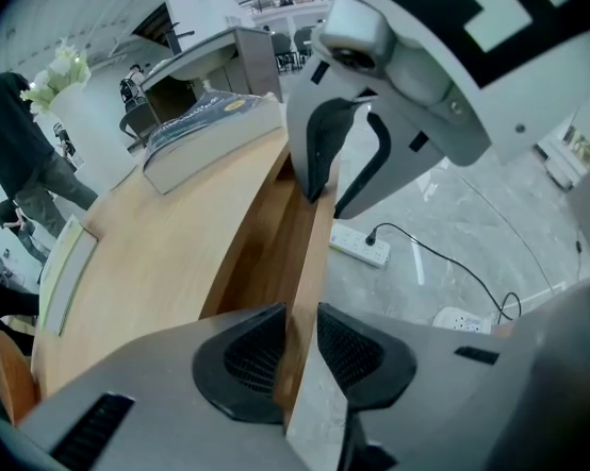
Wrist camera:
pixel [409, 163] camera range: 0.073 metres
farther target (pixel [198, 123], pixel [210, 213]): Pixel [198, 123]
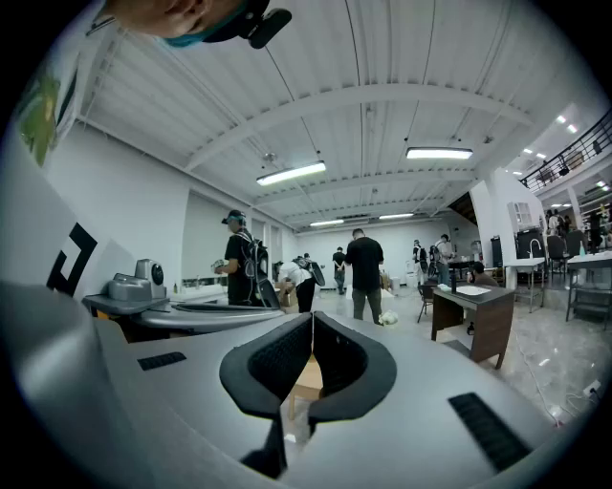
pixel [429, 333] camera range: 1.517 metres
farther target (pixel [246, 278], pixel [330, 310]): Pixel [330, 310]
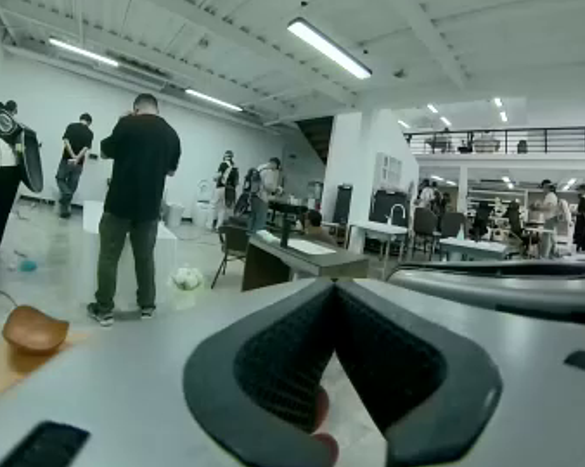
pixel [137, 147] camera range: 1.494 metres
farther target (pixel [398, 44], pixel [101, 49]): Pixel [101, 49]
